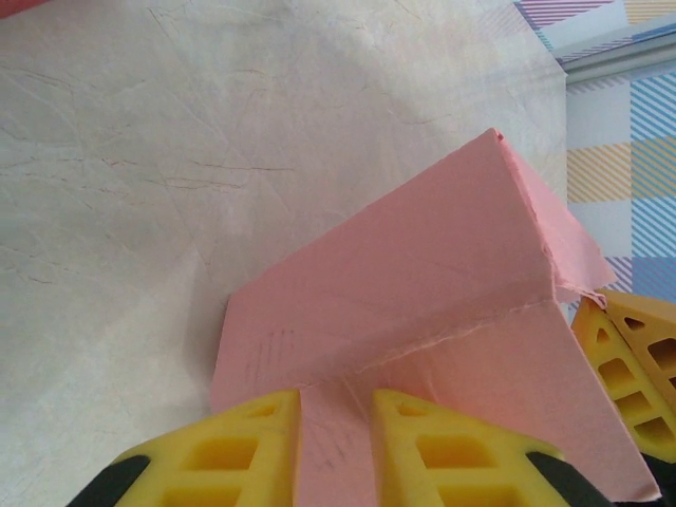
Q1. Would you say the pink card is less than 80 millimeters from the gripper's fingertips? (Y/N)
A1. Y

